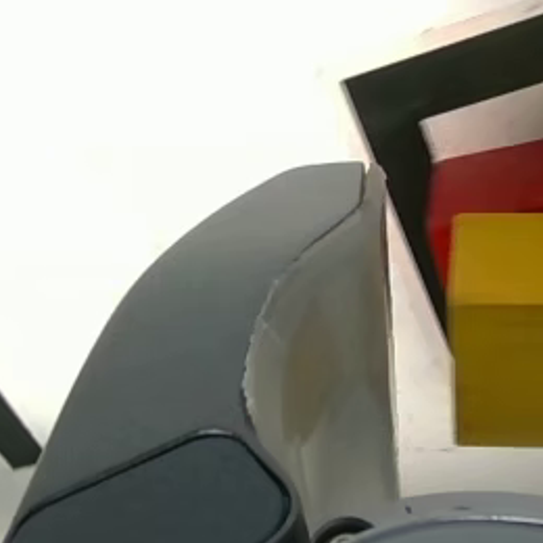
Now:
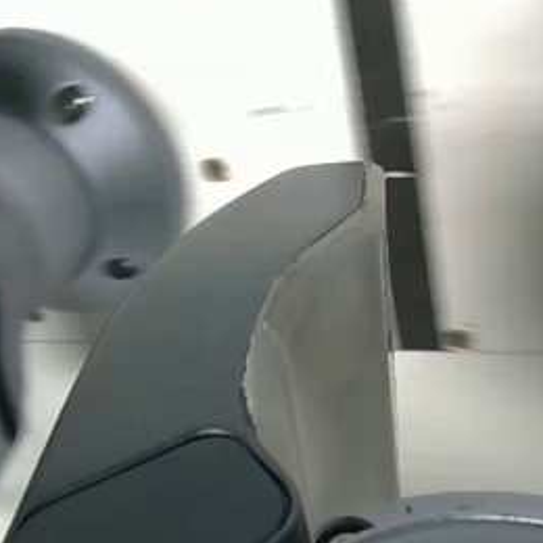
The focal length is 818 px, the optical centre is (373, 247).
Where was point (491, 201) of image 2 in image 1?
[14, 336]
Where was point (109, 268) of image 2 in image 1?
out of view
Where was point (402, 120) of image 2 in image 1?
out of view
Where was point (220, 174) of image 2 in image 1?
out of view
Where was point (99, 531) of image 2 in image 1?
on the gripper
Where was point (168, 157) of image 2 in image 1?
out of view
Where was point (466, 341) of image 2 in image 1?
hidden
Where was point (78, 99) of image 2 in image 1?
out of view
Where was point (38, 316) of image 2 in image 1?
out of view
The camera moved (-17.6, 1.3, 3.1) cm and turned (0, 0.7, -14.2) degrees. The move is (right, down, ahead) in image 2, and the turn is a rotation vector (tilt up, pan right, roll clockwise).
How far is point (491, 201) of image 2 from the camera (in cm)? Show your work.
Match in image 1: (14, 336)
Lens distortion: small
With the camera's turn undone = (14, 336) rotated by (0, -0.7, 14.2) degrees = (-9, 244)
Shift in x = -9 - 491 = -500 px
Pixels from centre = -9 - 373 = -382 px
Depth = (focal length × move right - pixels from centre × move ahead) / shift = (818 × (-17.6) - (-382) × 3.1) / (-500) = (-14396.8 - (-1184.2)) / (-500) = -13212.6 / (-500) = 26.4 cm
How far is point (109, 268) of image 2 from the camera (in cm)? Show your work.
Match in image 1: out of view, so can't triangulate
Depth ≈ 28.6 cm
